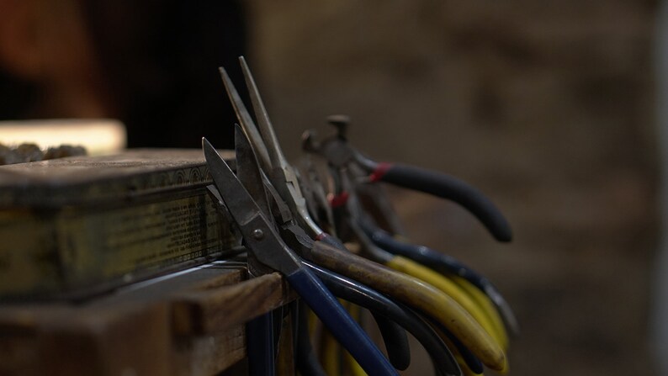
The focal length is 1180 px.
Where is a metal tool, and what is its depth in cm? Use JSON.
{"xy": [409, 177], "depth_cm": 59.4}
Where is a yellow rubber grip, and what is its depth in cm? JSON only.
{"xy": [413, 299], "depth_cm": 47.7}
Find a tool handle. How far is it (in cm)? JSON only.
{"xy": [442, 267], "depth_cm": 58.9}
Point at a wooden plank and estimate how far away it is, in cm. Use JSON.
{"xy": [229, 304], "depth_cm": 43.8}
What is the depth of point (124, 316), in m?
0.411
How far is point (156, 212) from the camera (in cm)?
46.5
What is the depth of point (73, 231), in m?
0.427
